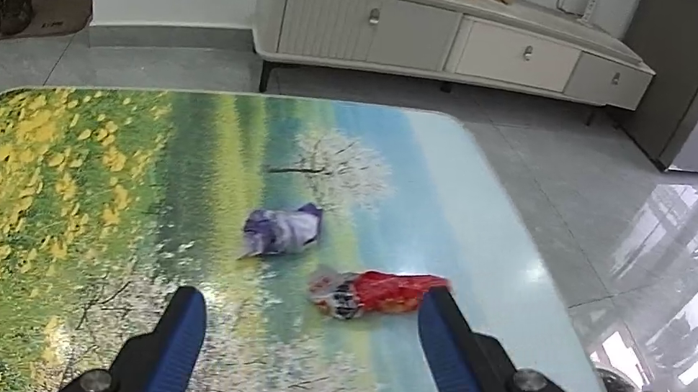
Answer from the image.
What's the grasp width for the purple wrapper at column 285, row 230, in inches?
1.4in
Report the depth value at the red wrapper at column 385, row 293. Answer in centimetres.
30.7cm
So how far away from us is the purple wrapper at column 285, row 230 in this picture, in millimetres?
323mm
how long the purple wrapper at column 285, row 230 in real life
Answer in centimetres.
6.1cm
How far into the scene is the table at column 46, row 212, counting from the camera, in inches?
12.7in
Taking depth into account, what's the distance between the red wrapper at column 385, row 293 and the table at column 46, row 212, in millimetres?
281mm
